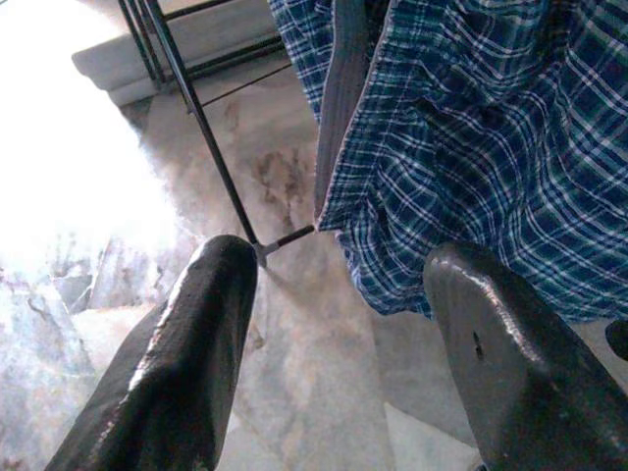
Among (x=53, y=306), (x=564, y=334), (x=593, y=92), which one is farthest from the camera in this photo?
(x=53, y=306)

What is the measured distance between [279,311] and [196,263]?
2.427 feet

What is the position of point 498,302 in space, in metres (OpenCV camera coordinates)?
(0.031, 0.011, 0.069)

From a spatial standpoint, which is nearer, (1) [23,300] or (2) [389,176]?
(2) [389,176]

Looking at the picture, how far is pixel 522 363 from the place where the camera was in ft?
0.201

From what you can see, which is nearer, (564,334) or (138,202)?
(564,334)

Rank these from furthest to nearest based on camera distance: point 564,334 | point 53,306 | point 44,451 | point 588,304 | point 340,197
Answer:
point 53,306 → point 44,451 → point 340,197 → point 588,304 → point 564,334

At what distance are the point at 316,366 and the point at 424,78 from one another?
62.4cm

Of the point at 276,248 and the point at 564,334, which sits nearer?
the point at 564,334

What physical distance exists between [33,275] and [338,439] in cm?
76.2

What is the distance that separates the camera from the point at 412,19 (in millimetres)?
177

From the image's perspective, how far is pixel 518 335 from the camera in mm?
63

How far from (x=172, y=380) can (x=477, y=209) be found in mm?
212

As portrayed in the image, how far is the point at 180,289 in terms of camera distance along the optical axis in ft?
0.235

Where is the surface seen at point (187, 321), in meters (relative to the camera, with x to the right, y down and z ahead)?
(-0.021, 0.013, 0.063)

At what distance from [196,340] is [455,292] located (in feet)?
0.175

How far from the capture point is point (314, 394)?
2.315 feet

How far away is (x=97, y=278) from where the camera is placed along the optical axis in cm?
87.8

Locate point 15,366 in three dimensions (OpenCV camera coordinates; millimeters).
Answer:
(-595, 253, 775)

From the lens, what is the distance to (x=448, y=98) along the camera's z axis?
0.676 feet

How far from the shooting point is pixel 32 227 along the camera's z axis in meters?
0.982

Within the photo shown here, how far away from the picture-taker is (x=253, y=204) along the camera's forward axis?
97.5 centimetres

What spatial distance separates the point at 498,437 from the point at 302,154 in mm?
1038
